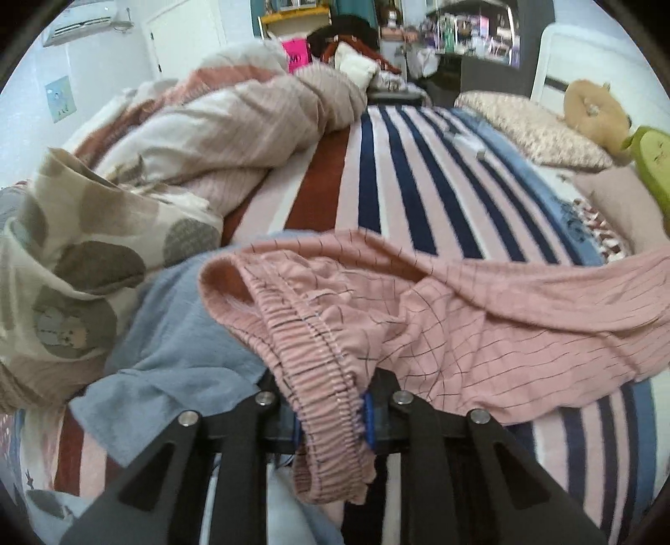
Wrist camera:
| 3D distance between the spot at pixel (170,284) and the spot at pixel (255,376) | 130 millimetres. |
| sensor-to-spot at pixel (236,431) distance | 61 millimetres. |
| farther item, the spot at pixel (158,273) vs the spot at pixel (408,191) | The spot at pixel (408,191). |
| dist the spot at pixel (158,273) to the spot at pixel (493,128) | 977 millimetres. |
| depth to the spot at pixel (255,376) | 191 millimetres. |
